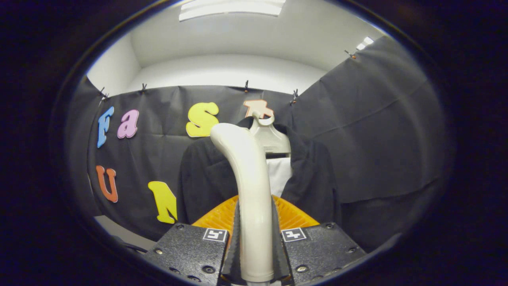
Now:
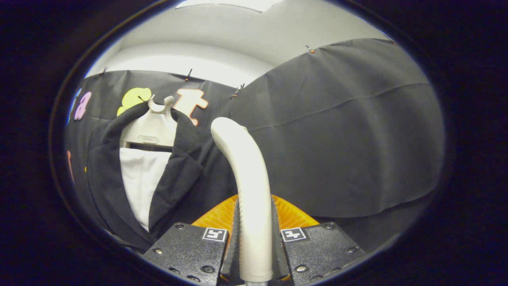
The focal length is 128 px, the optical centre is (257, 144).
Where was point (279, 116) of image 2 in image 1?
[345, 119]
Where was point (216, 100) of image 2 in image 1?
[278, 108]
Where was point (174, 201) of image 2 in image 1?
[302, 192]
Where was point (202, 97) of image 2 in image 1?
[267, 106]
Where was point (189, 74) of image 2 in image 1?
[247, 85]
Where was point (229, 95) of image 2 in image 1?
[288, 102]
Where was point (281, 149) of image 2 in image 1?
[351, 146]
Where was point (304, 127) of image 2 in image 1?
[366, 126]
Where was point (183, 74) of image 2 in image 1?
[241, 86]
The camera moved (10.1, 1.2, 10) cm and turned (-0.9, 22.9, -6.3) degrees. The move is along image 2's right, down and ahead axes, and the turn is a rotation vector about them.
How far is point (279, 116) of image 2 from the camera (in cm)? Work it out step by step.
Match in image 1: (345, 119)
Lens distortion: too large to triangulate
Estimated depth ≈ 43.4 cm
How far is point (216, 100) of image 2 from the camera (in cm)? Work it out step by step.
Match in image 1: (278, 108)
Lens distortion: too large to triangulate
Estimated depth ≈ 69.6 cm
